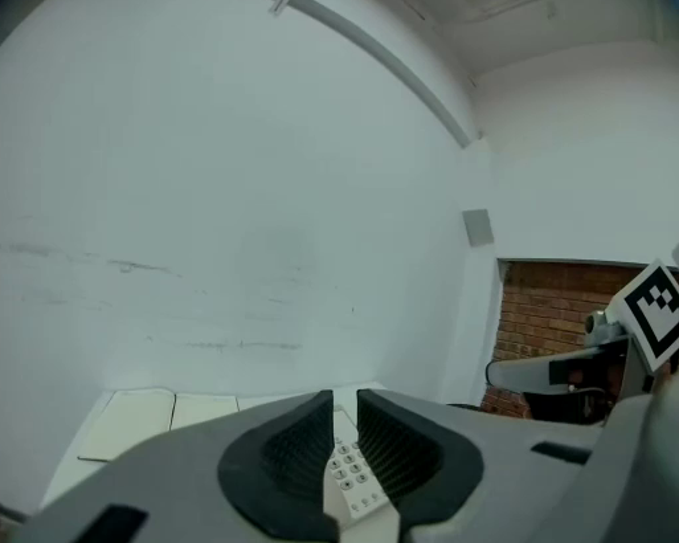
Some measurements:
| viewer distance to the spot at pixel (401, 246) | 757 mm |
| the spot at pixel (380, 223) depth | 695 mm |
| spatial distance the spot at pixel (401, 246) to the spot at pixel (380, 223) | 137 mm |
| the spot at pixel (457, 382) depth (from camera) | 976 mm |
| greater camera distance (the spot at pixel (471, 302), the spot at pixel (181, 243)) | the spot at pixel (471, 302) |
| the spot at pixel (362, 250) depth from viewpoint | 649 mm |
